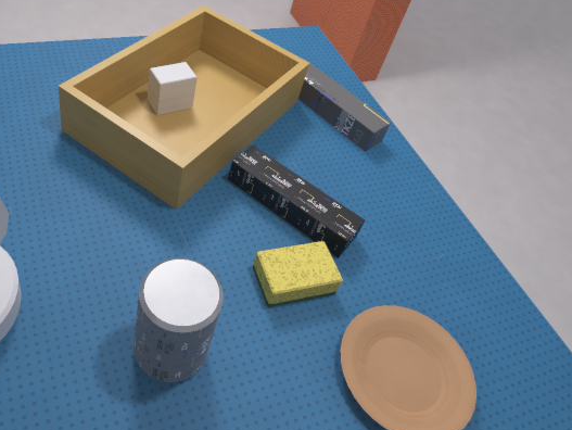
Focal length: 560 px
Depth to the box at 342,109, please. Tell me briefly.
The box at 342,109 sits about 82.4 cm away.
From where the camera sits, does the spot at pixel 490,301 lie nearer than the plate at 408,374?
nope
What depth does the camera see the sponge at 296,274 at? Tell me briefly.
Around 62.6 cm.
